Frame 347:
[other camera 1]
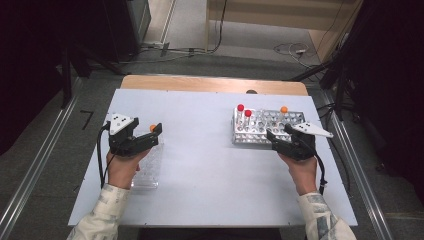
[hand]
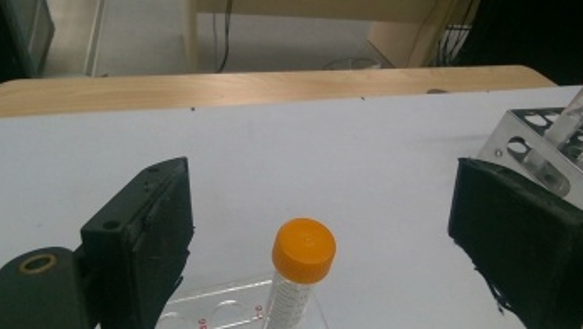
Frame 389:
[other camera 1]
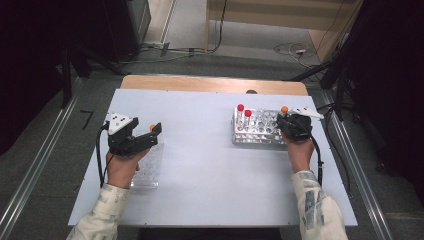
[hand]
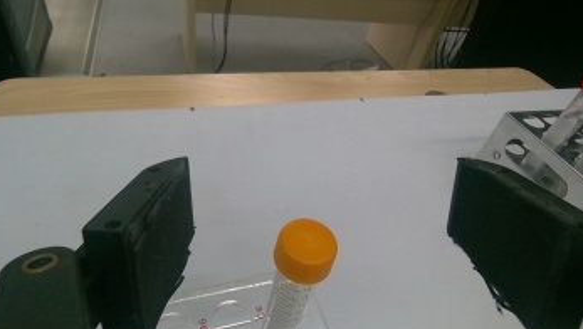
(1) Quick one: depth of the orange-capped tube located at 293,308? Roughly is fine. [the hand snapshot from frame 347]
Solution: 136 mm
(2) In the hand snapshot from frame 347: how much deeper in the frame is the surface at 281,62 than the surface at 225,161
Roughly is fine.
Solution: 1626 mm
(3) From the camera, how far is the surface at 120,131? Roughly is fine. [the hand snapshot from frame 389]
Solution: 328 mm
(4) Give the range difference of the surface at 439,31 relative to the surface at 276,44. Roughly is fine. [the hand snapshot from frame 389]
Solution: -395 mm
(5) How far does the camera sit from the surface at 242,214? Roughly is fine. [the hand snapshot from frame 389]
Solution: 283 mm
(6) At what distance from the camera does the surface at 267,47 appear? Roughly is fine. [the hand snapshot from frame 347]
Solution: 2060 mm
